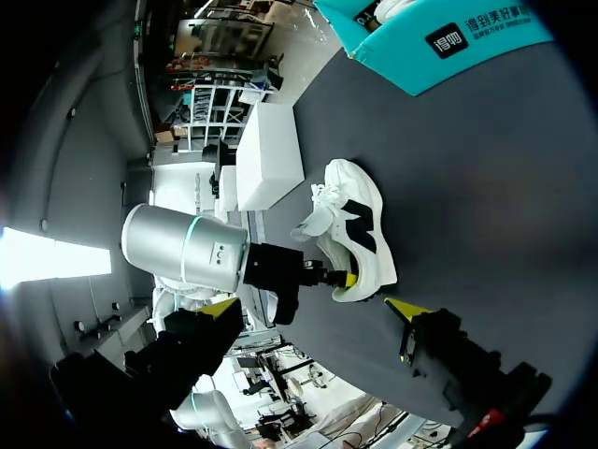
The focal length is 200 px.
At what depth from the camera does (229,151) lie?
10.769 ft

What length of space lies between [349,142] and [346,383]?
7.832 ft

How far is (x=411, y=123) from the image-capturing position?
277 mm

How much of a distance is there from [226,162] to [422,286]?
11.445ft

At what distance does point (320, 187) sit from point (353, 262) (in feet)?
0.538

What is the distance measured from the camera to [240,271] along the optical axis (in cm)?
24.0

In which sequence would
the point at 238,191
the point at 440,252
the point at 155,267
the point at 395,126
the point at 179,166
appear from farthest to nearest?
the point at 179,166, the point at 238,191, the point at 395,126, the point at 440,252, the point at 155,267

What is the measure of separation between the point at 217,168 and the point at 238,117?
1396 mm

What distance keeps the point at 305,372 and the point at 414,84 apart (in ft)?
11.826

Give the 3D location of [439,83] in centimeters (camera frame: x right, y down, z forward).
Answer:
(21.0, -24.3, 20.5)

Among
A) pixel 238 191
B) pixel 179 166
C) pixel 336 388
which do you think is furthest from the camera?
pixel 179 166

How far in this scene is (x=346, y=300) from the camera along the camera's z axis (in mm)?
331

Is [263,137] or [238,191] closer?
[263,137]

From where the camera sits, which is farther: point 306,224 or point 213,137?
point 213,137

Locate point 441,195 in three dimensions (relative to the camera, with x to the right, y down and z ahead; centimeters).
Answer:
(20.0, -5.3, 25.6)

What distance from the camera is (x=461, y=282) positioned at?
232mm

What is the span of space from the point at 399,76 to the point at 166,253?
40.9 centimetres

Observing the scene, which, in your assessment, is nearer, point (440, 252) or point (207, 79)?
point (440, 252)

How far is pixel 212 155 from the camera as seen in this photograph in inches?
156.11

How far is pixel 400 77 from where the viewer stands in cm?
20.9

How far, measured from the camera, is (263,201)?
0.749 m

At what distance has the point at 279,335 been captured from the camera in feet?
6.680

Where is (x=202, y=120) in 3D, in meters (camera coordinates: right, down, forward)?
(-2.227, -2.210, 3.032)
